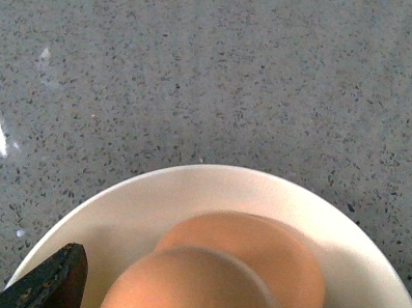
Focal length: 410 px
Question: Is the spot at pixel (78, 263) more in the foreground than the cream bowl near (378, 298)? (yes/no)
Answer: yes

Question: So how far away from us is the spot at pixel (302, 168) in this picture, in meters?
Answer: It's 0.192 m away.

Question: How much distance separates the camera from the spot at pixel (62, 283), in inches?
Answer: Somewhere near 3.3 in.

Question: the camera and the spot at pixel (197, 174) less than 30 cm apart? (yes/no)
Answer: yes

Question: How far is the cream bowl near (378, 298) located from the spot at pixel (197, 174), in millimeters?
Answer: That's roughly 65 mm.

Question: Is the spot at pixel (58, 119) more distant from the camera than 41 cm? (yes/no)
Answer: no

